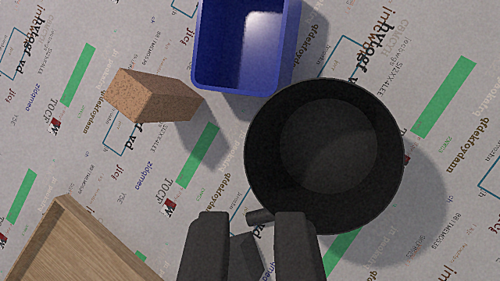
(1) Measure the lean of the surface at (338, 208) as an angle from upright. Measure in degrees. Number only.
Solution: 8
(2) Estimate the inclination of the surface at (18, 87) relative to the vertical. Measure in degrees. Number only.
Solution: 90
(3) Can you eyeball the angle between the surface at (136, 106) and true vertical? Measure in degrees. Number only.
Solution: 90
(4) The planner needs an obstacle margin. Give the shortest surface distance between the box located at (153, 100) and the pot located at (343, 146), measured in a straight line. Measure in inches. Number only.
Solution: 2.9
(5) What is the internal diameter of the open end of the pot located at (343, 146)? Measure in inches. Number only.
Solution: 4.2
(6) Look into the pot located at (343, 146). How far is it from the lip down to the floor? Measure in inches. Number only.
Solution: 3.3
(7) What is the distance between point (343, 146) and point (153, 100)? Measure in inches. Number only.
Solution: 6.6
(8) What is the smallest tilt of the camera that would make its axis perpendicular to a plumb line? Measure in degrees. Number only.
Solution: 74
